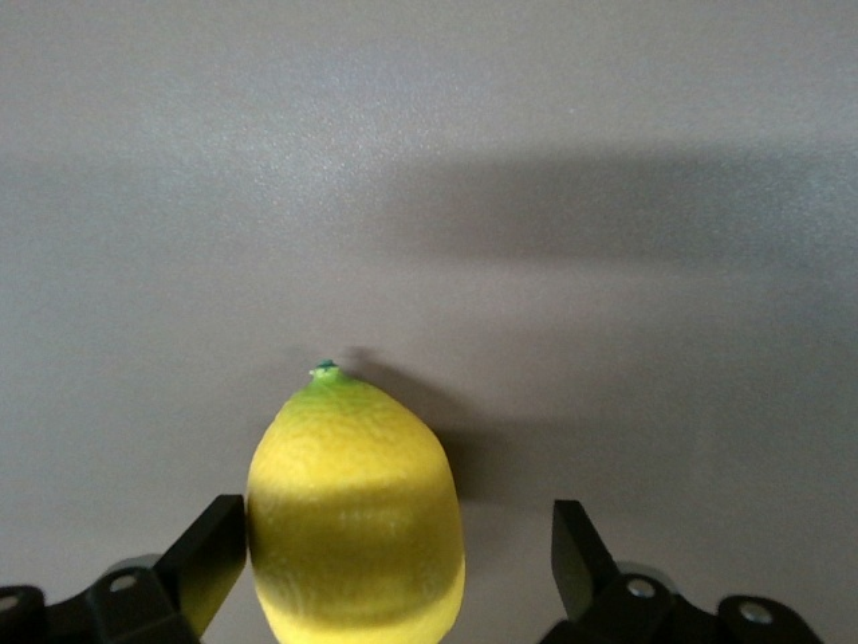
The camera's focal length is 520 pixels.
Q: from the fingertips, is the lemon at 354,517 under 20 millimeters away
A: Nope
